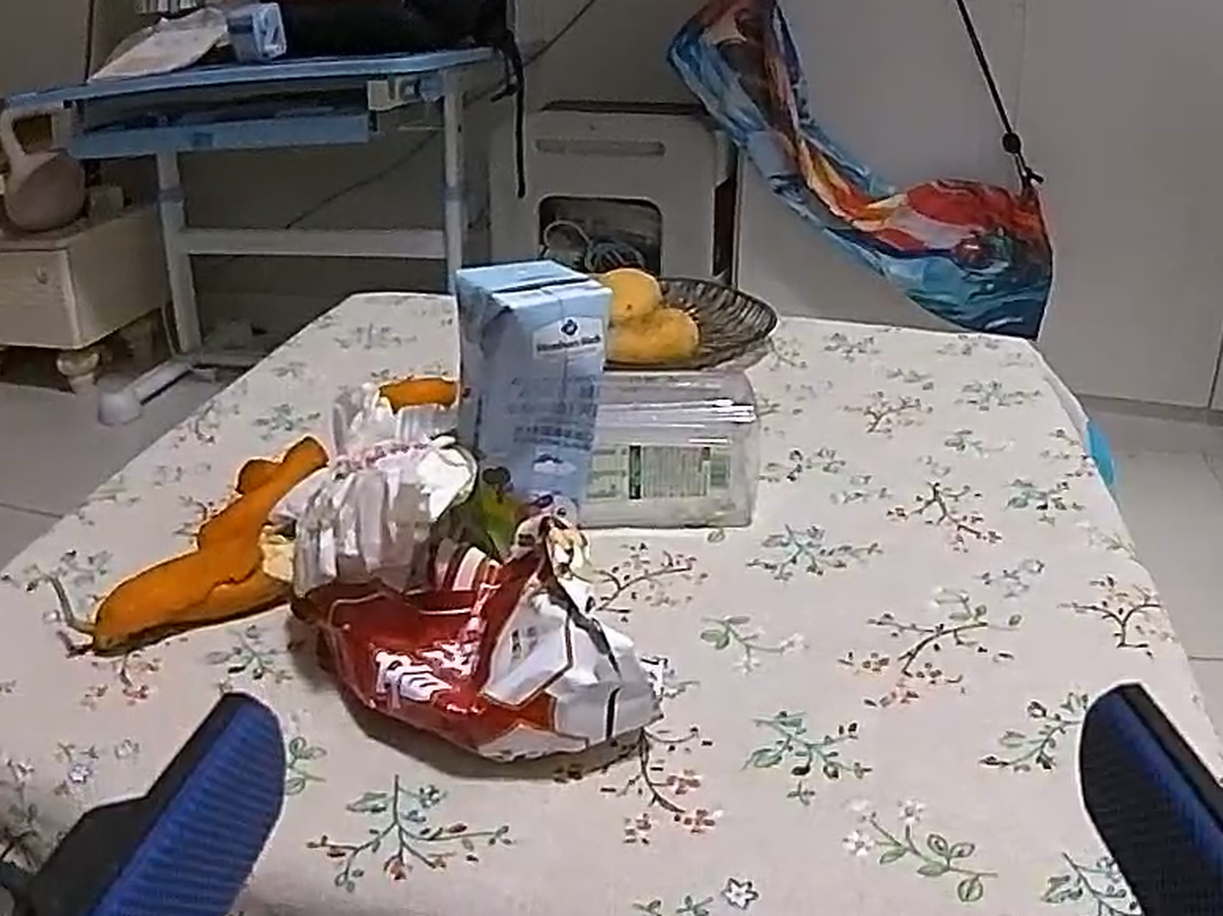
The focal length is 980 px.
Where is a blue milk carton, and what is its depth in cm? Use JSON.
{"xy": [531, 384], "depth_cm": 33.8}
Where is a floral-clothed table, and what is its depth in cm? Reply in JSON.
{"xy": [838, 795], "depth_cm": 27.0}
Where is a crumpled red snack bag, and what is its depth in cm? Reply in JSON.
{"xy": [489, 659], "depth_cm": 28.2}
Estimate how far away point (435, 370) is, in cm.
56.8
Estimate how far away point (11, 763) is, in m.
0.253
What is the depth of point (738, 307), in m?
0.645
